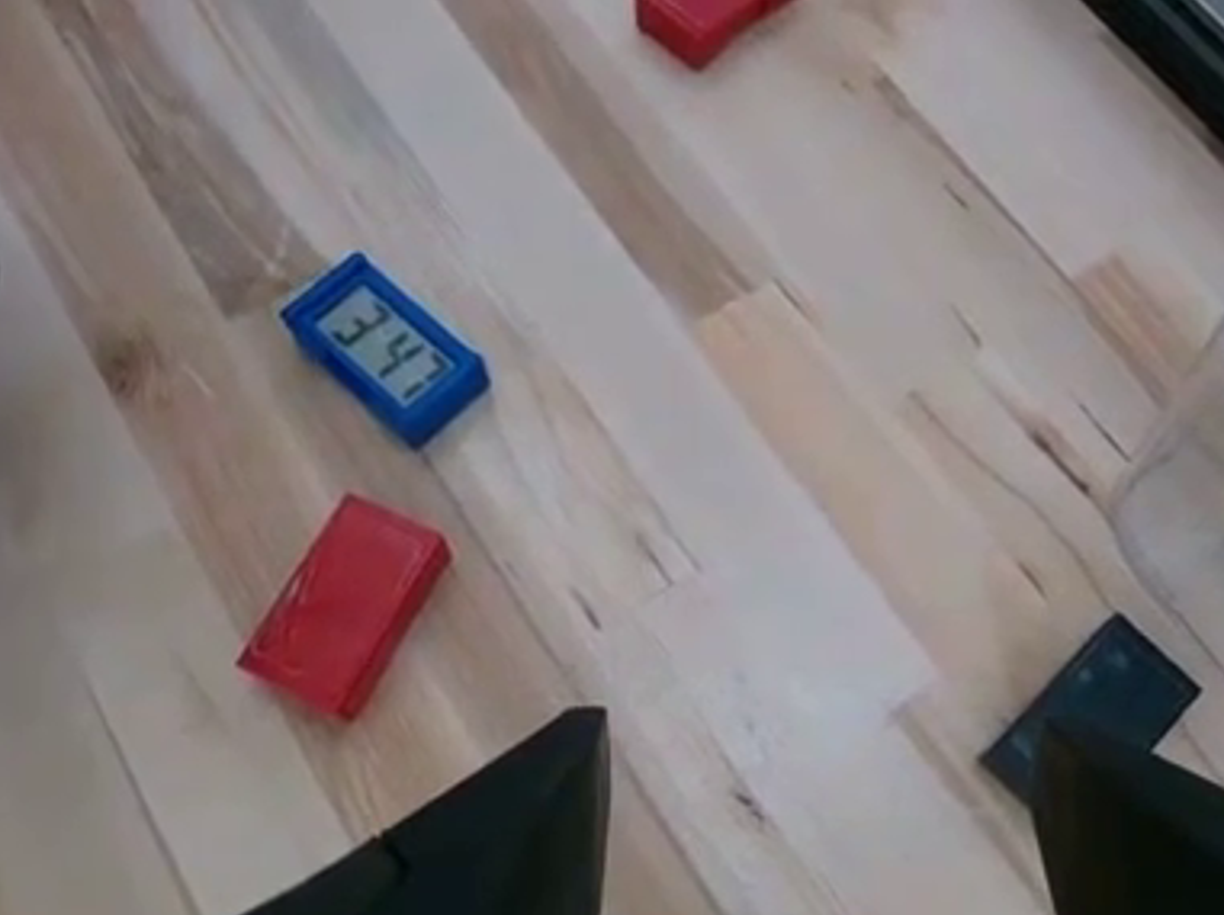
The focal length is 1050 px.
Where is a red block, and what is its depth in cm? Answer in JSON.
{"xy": [335, 621], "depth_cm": 30.6}
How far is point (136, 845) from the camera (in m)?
0.297
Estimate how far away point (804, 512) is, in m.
0.345
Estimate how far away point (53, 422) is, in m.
0.341
